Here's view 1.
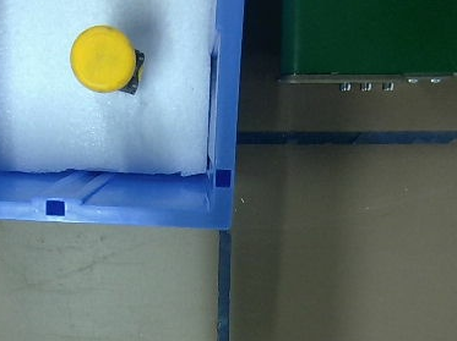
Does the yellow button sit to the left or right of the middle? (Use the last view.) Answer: Left.
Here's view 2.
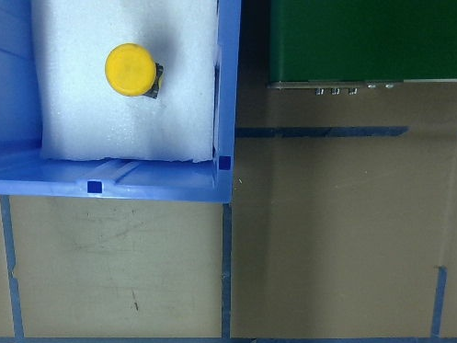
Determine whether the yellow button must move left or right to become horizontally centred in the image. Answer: Right.
